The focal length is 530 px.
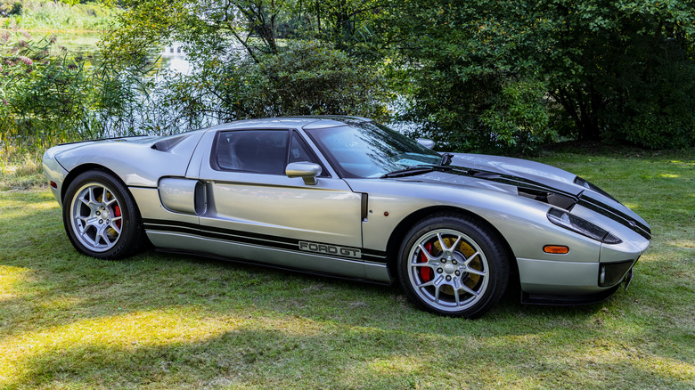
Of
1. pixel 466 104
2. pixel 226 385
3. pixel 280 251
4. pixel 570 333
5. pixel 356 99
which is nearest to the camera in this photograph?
pixel 226 385

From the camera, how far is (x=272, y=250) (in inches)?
159

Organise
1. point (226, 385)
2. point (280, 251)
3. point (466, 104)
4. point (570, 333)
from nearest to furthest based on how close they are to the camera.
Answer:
point (226, 385), point (570, 333), point (280, 251), point (466, 104)

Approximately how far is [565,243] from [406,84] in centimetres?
744

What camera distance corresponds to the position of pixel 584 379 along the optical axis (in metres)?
2.67

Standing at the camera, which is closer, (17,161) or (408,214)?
(408,214)

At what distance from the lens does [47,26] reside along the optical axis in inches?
1082

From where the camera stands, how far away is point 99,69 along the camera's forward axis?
1014cm

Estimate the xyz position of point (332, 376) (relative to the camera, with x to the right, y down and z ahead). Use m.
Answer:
(-0.08, 0.94, 2.75)

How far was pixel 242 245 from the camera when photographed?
412 centimetres

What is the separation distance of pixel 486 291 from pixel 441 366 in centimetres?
65

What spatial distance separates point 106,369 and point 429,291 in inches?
78.3

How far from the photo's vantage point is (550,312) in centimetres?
348

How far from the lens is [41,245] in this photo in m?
5.10

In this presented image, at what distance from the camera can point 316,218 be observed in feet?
12.4

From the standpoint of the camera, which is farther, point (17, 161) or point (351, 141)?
point (17, 161)

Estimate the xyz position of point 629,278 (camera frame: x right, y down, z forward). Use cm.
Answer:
(191, 56, 359)

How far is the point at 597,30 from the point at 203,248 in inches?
333

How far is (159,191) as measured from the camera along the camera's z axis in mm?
4352

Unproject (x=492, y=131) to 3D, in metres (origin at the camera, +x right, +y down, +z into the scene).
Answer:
(2.72, -1.20, 9.97)

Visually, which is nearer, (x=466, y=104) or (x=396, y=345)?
(x=396, y=345)

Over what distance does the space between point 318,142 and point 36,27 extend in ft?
92.4

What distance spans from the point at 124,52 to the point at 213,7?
7.04ft
